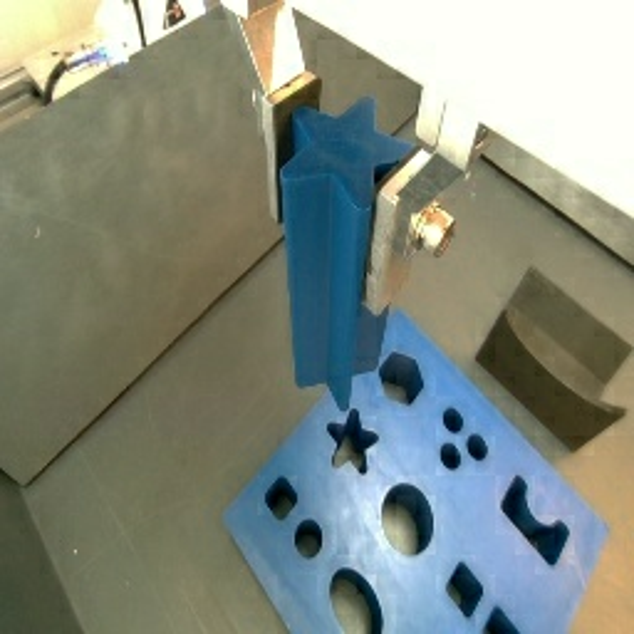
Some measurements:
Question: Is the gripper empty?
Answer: No, the gripper is holding something.

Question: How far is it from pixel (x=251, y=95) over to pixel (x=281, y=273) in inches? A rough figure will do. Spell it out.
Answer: six inches

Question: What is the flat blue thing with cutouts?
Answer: It is a board with holes of various shapes.

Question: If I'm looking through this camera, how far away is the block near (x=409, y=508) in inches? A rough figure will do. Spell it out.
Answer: fourteen inches

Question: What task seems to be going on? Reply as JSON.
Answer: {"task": "inserting a star-shaped peg into the matching hole in a board"}

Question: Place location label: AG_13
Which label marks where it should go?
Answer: It should go to the location labelled AG_13.

